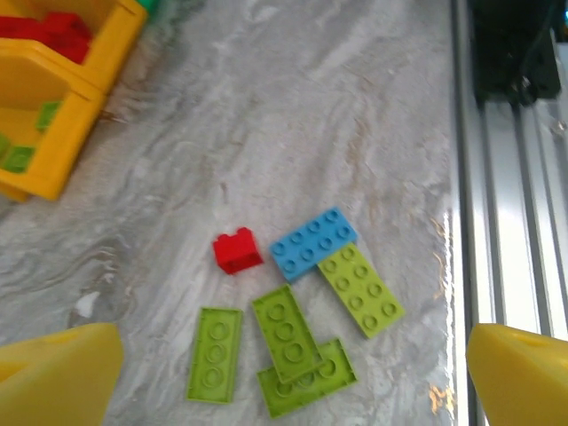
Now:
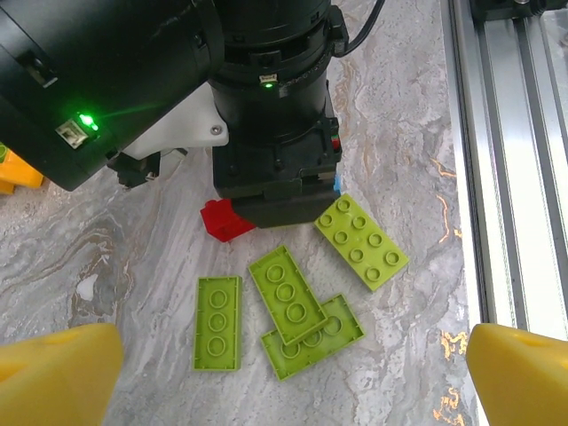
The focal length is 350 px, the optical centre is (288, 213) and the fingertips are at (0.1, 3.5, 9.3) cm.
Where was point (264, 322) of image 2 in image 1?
[261, 358]
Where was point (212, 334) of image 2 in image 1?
[209, 365]
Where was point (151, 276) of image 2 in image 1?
[153, 300]
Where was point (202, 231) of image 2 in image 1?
[209, 261]
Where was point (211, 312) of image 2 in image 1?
[210, 343]
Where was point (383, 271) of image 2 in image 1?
[380, 320]
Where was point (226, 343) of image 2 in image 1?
[222, 376]
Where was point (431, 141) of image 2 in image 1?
[432, 202]
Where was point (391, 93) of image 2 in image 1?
[399, 154]
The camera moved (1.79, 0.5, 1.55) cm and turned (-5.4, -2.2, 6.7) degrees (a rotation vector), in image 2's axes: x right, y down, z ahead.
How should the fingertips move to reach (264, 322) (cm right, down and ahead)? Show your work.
Match in image 1: (261, 358)
Lens distortion: small
Corrected for the turn = (261, 358) rotated by (5.4, 2.2, -6.7) degrees = (290, 322)
Parallax in x = 290 - 264 = 26 px
Pixels from centre = 290 - 288 = 2 px
Depth = (focal length × move right - pixels from centre × move ahead) / parallax = (350 × 1.79 - 2 × 1.55) / 26 = (626.5 - 3.1) / 26 = 623.4 / 26 = 24.0 cm
Right of the camera = (x - centre x) × depth / focal length = (264 - 288) × 24.0 / 350 = -1.6 cm
Down from the camera = (y - centre y) × depth / focal length = (322 - 213) × 24.0 / 350 = 7.5 cm
From the fingertips = (right, down, depth) - fingertips = (-1.6, 7.5, 24.0) - (0.1, 3.5, 9.3) = (-1.7, 4.0, 14.7) cm
Between the fingers? no
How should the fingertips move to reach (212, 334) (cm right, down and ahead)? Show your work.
Match in image 1: (209, 365)
Lens distortion: small
Corrected for the turn = (209, 365) rotated by (5.4, 2.2, -6.7) degrees = (241, 333)
Parallax in x = 241 - 212 = 29 px
Pixels from centre = 241 - 288 = -47 px
Depth = (focal length × move right - pixels from centre × move ahead) / parallax = (350 × 1.79 - (-47) × 1.55) / 29 = (626.5 - (-72.85)) / 29 = 699.35 / 29 = 24.1 cm
Right of the camera = (x - centre x) × depth / focal length = (212 - 288) × 24.1 / 350 = -5.2 cm
Down from the camera = (y - centre y) × depth / focal length = (334 - 213) × 24.1 / 350 = 8.3 cm
From the fingertips = (right, down, depth) - fingertips = (-5.2, 8.3, 24.1) - (0.1, 3.5, 9.3) = (-5.3, 4.8, 14.8) cm
Between the fingers? no
